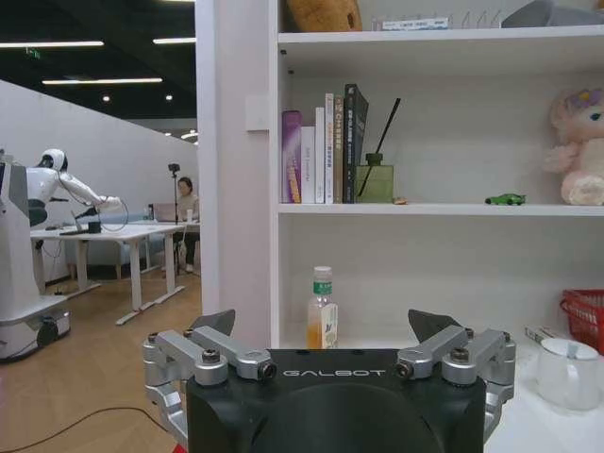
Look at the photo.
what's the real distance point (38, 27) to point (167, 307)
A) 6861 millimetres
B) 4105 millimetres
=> B)
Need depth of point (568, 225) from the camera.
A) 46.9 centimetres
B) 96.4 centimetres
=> B)
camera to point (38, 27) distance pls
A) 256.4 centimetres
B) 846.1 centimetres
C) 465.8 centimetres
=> C)
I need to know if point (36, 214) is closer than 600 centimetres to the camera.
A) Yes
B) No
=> A)
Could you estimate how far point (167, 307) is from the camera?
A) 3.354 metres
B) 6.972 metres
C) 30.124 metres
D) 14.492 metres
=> A)
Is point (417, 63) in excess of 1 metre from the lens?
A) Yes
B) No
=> B)
